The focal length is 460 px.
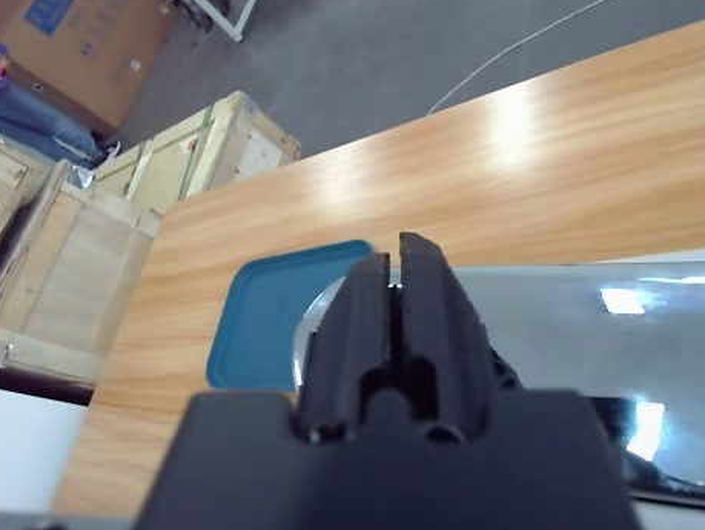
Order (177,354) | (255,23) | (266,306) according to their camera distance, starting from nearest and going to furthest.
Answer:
(266,306) → (177,354) → (255,23)

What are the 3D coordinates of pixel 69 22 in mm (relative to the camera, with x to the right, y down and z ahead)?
(-2556, -2199, 4395)

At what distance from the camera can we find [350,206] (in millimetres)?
537

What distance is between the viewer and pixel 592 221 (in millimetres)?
349

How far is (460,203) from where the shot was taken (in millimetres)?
440

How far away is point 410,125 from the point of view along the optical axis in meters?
0.535

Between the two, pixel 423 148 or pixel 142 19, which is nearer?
pixel 423 148

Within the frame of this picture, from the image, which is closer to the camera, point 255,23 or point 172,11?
point 255,23

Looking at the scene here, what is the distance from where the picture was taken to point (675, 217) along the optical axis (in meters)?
0.312

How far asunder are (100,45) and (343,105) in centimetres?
364.4

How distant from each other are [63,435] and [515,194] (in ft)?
2.664

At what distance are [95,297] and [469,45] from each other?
154.3 centimetres

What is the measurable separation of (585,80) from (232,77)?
3.072 m

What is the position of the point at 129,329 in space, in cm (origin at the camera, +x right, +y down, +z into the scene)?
(-34.5, 10.1, 73.4)

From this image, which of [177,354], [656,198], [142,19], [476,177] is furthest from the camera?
[142,19]

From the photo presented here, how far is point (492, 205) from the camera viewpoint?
41.5 centimetres

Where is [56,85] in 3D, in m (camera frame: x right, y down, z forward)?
(-2.607, -1.582, 4.276)

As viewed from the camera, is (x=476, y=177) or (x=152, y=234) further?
(x=152, y=234)

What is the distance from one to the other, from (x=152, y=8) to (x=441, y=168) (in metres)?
5.623

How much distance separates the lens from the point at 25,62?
4126mm

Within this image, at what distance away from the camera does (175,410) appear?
572 mm

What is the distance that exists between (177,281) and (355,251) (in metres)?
0.345

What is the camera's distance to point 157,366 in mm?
641
